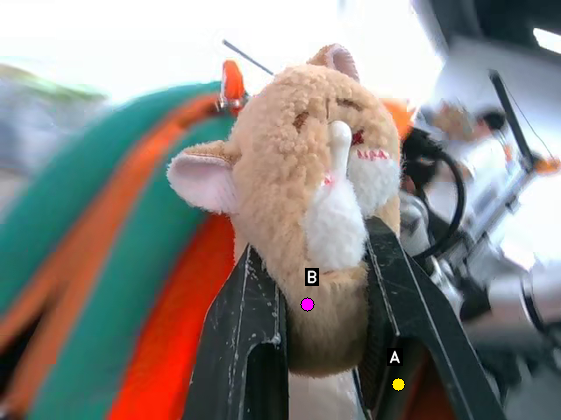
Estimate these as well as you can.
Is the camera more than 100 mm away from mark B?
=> No
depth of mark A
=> 61 mm
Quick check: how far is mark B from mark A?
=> 21 mm
